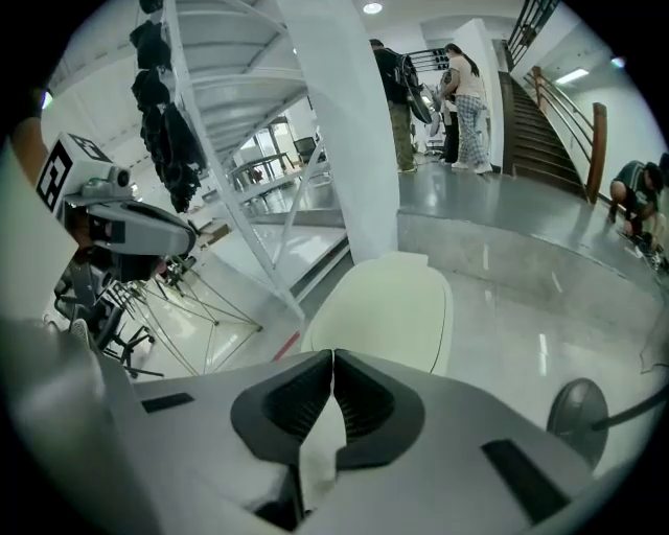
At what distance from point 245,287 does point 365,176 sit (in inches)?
46.34

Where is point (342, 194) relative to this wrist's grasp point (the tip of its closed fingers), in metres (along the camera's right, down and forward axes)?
(0.038, -0.393, 0.582)

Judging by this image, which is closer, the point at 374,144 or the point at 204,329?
the point at 374,144

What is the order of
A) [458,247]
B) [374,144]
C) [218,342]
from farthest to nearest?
[218,342] → [458,247] → [374,144]

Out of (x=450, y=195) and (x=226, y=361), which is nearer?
(x=226, y=361)

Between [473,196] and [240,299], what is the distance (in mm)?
1778

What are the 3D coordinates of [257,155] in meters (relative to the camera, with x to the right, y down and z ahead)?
(-1.399, -2.024, 2.276)

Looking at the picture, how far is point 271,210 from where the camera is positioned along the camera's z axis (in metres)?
1.73

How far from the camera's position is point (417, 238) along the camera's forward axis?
0.78 metres

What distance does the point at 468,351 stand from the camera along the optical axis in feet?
1.49

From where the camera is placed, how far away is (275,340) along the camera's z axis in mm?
740

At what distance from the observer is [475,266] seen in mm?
643

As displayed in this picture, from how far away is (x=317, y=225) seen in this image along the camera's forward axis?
47.43 inches

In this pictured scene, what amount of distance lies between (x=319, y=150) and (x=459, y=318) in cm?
96.8

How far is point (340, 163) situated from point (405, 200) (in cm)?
51.7

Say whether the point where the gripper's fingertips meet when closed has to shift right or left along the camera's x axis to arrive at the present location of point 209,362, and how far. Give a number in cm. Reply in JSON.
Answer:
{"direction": "left", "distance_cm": 72.0}

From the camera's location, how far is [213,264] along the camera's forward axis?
1.78 m

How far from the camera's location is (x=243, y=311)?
0.96m

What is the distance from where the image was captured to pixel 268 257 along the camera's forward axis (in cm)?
56.0

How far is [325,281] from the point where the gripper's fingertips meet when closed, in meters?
0.87

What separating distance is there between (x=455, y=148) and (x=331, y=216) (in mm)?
2666

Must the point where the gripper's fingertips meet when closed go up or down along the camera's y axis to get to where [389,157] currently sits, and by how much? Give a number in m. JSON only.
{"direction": "up", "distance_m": 0.554}

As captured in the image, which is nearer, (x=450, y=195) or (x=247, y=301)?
(x=450, y=195)

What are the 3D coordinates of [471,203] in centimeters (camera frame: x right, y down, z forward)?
(79.0, -37.5, 69.7)

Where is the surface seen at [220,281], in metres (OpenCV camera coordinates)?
(-1.172, 0.141, 1.372)

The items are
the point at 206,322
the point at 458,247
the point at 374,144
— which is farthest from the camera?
the point at 206,322

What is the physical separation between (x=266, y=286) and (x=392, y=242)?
2.443ft
